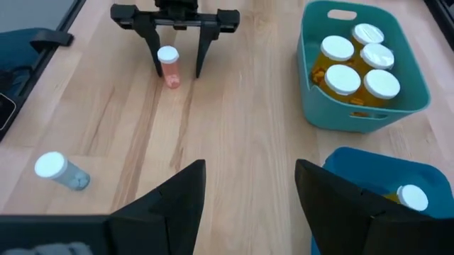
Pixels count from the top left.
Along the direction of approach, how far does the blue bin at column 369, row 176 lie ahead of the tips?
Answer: The blue bin at column 369, row 176 is 152 millimeters ahead.
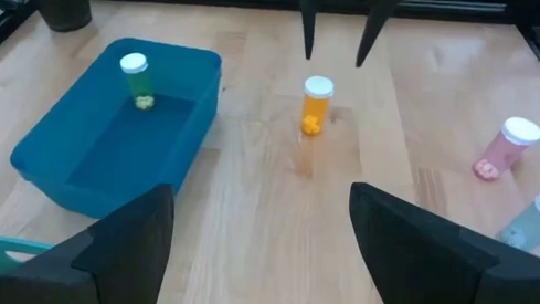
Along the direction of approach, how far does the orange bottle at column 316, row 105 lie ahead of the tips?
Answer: The orange bottle at column 316, row 105 is 237 millimeters ahead.
